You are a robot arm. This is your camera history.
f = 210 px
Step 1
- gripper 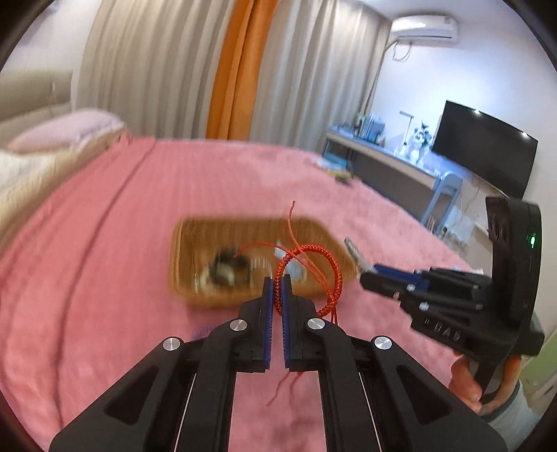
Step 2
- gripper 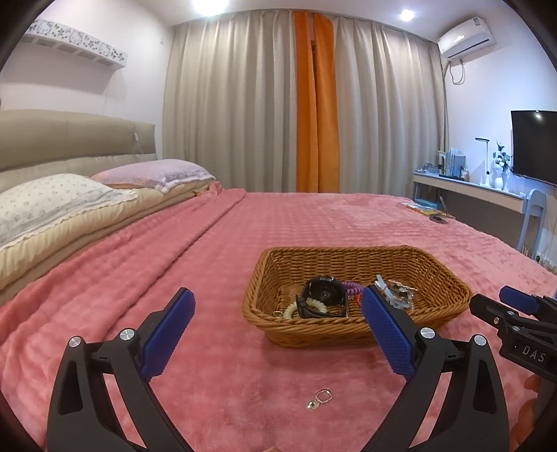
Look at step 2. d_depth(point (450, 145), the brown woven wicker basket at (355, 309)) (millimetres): 1451
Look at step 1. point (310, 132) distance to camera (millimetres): 2114
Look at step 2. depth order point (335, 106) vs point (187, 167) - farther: point (335, 106)
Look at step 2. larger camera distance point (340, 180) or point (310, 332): point (340, 180)
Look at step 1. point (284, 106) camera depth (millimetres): 1877
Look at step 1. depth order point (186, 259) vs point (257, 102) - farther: point (257, 102)
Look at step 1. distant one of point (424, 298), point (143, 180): point (143, 180)
